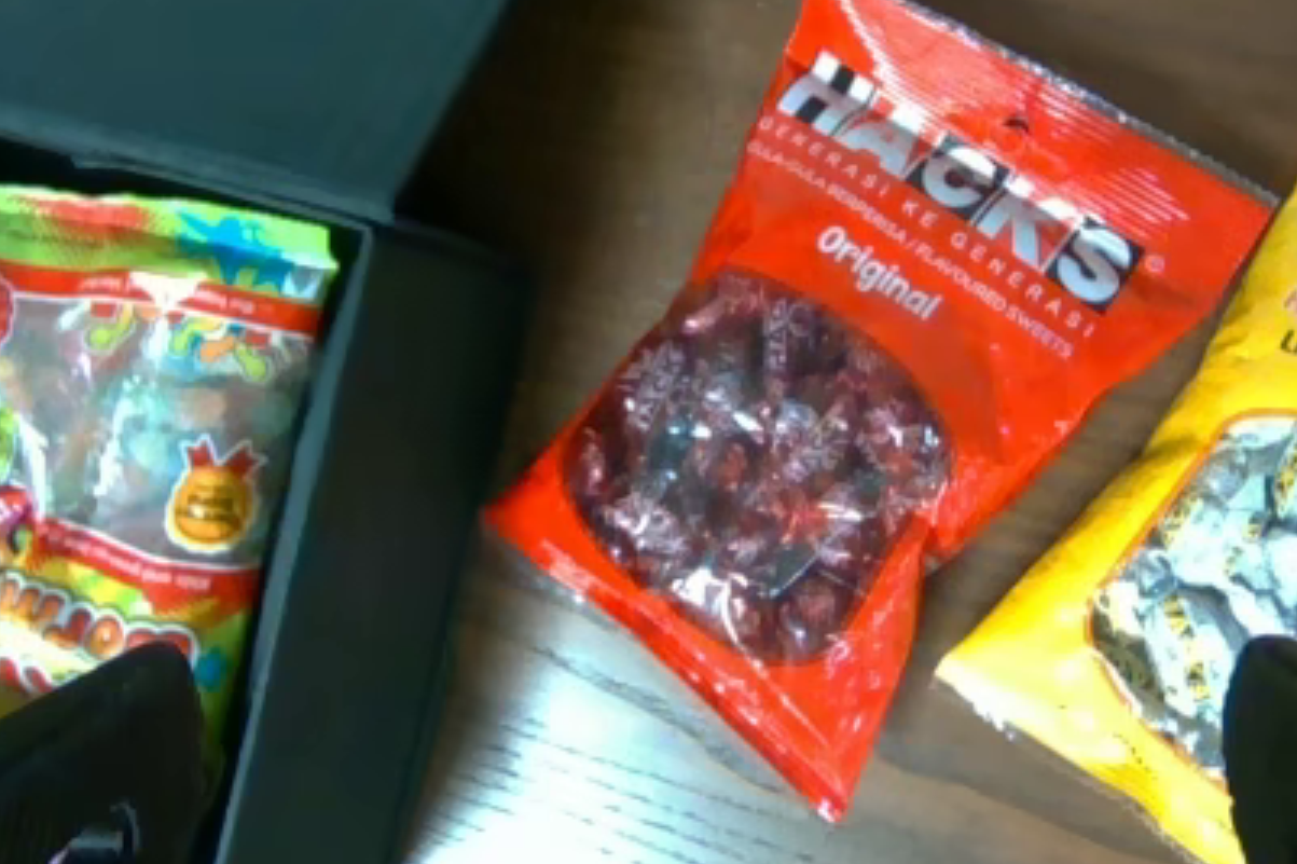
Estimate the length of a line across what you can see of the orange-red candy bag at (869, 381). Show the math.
True size ≈ 16.0 cm
Opposite edges: (690, 683), (1053, 74)
Size in pixels = √((1053 - 690)² + (683 - 74)²) = 709 px
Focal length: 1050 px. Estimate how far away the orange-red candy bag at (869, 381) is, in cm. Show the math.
Depth = focal length × true size / size in pixels = 1050 × 16.0 / 709 = 23.7 cm
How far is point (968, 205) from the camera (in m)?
0.235
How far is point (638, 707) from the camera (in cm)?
27.4
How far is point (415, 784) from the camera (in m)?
0.285
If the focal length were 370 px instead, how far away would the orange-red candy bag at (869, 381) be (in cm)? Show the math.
Depth = focal length × true size / size in pixels = 370 × 16.0 / 709 = 8.3 cm
